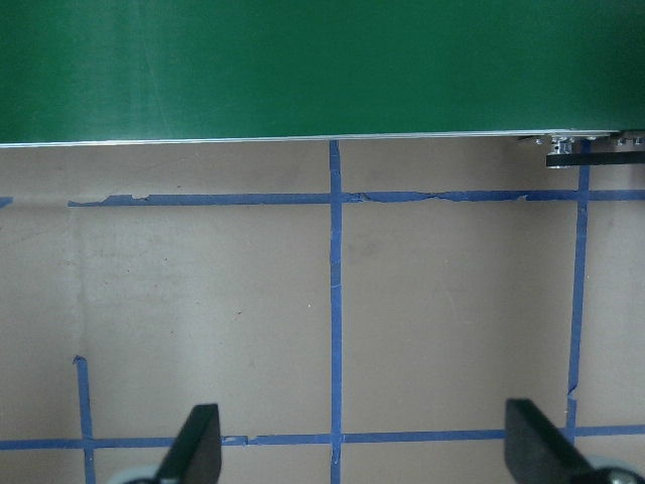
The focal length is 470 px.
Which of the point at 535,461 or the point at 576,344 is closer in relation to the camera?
the point at 535,461

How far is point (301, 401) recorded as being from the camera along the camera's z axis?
47.0cm

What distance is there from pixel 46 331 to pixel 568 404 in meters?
0.53

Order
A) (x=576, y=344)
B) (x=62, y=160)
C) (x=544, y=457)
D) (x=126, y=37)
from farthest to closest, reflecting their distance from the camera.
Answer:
(x=576, y=344), (x=62, y=160), (x=126, y=37), (x=544, y=457)

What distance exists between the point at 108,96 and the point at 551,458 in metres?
0.37

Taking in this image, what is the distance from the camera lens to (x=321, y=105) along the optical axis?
36.5 cm

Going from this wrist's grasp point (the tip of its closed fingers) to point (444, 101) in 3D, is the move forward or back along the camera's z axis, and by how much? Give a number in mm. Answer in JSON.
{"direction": "forward", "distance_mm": 207}

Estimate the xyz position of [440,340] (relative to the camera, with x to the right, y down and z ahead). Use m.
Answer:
(0.115, 0.098, 0.466)

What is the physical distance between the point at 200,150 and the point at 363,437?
32.5cm

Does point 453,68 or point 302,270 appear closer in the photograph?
point 453,68

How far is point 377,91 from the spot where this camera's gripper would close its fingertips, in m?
0.27

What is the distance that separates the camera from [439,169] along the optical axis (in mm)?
445

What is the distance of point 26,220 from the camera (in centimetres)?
44.1

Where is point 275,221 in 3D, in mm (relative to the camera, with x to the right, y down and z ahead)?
(-47, -20, 448)

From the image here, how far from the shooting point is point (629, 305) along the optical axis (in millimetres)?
466

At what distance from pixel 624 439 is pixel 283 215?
42.1 centimetres

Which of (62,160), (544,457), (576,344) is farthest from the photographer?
(576,344)

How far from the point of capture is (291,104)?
0.36 metres

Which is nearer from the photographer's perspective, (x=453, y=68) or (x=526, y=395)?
(x=453, y=68)

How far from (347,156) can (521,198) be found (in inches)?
6.79

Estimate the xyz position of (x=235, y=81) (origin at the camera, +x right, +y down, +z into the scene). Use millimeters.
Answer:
(-69, -125, 363)

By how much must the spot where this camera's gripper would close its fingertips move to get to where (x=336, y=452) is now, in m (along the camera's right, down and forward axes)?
(0.000, 0.156, 0.317)

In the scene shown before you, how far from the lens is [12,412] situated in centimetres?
46.4

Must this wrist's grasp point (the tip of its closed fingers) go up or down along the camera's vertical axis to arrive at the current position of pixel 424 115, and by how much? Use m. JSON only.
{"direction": "up", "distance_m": 0.157}

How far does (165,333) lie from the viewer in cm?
45.8

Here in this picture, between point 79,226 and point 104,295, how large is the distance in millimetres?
70

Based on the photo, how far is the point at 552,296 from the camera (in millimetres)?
463
